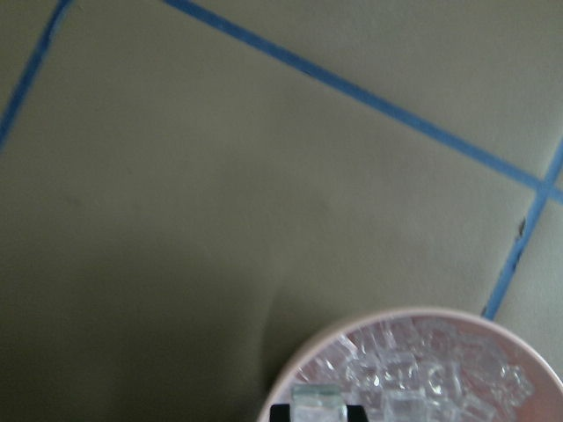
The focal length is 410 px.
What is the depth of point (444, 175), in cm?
33.0
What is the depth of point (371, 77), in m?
0.326
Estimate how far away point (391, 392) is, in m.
0.267
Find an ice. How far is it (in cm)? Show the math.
Pixel: (315, 403)
Edge pixels: (291, 403), (344, 403)
Size in pixels = 344 - 291 = 53 px
Physical size ≈ 2.0 cm
Distance from the camera = focal length · physical size / size in pixels = 410 · 2.0 / 53 = 15.5 cm
